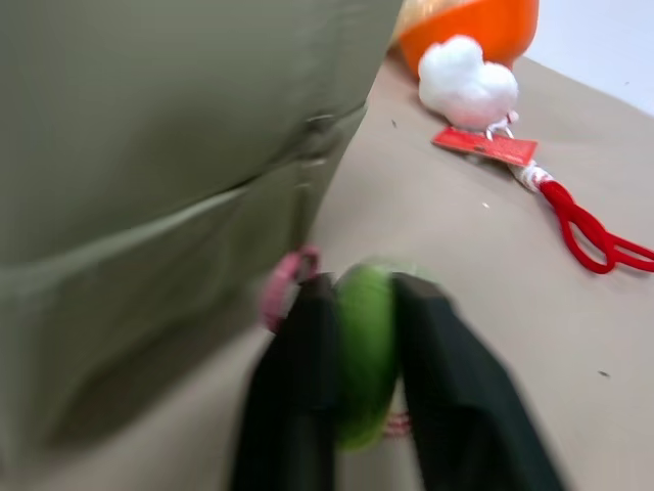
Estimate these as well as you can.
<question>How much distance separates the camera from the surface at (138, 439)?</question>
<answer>~9.5 centimeters</answer>
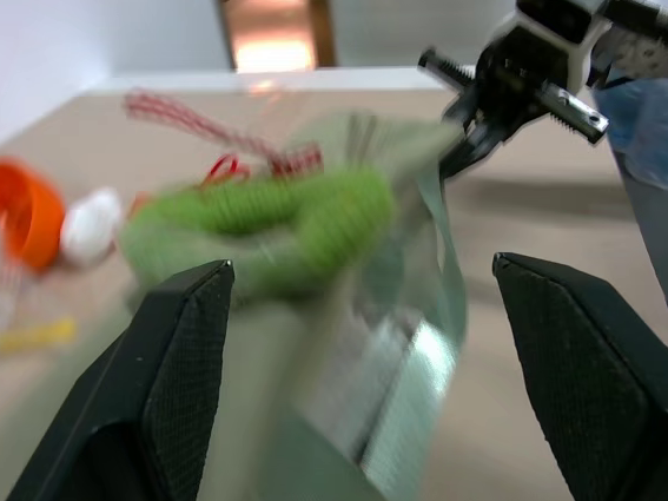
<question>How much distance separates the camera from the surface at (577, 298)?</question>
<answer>~7.3 centimeters</answer>
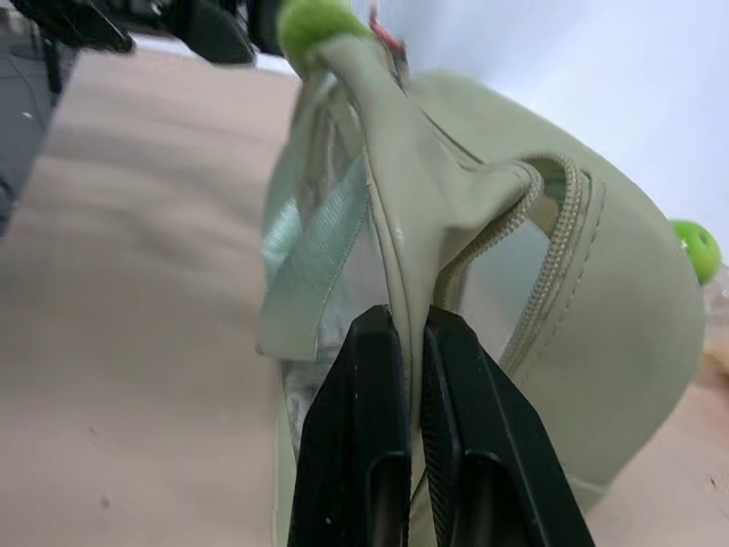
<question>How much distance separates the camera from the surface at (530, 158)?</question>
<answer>~9.8 centimeters</answer>
